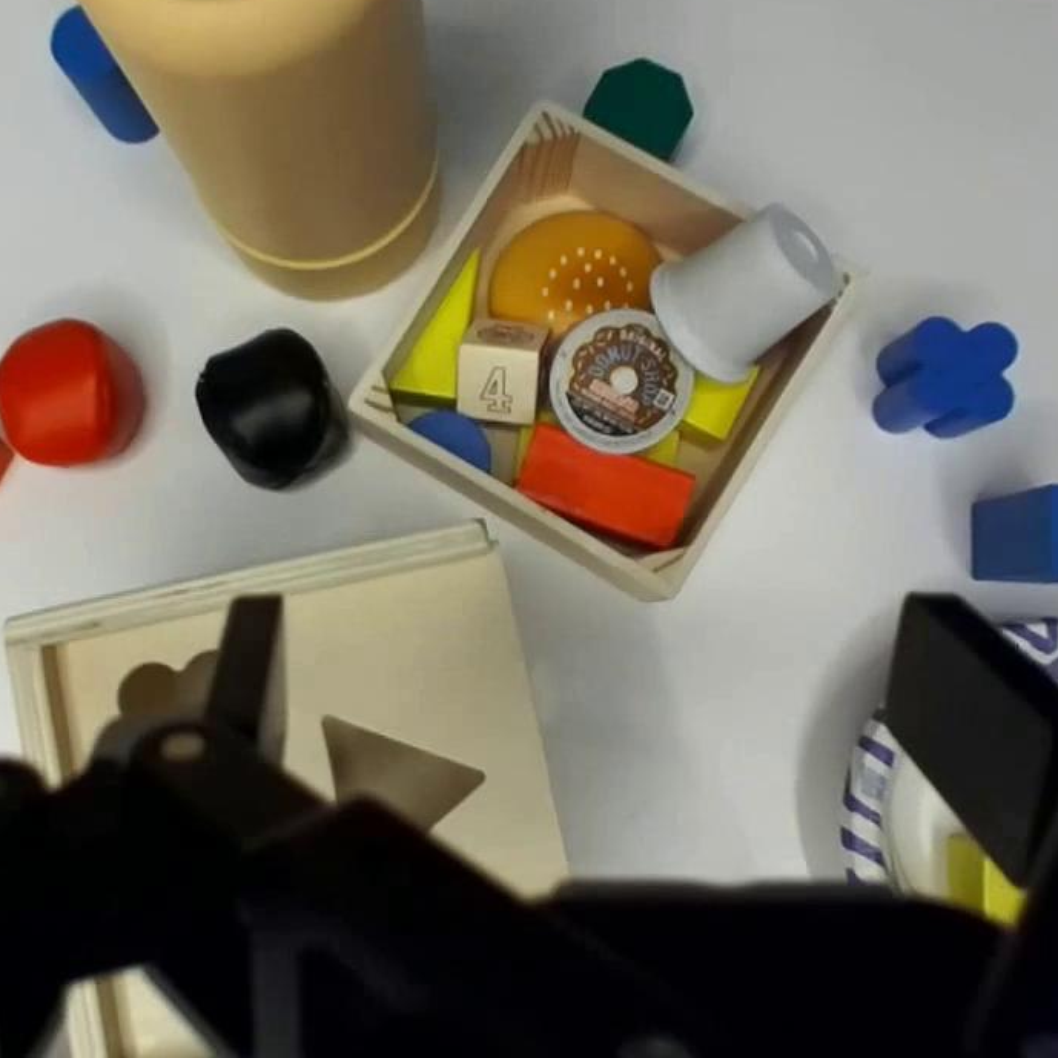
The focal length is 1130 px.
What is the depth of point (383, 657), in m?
0.331
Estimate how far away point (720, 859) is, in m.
0.436
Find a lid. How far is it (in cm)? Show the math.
Location: (619, 376)
Edge pixels: (578, 327), (657, 441)
Span in pixels = √((657 − 578)² + (441 − 327)²) = 139 px
True span ≈ 5.0 cm
Depth = focal length × true span ÷ span in pixels = 1130 × 5.0 ÷ 139 = 40.6 cm
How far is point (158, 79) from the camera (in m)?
0.288
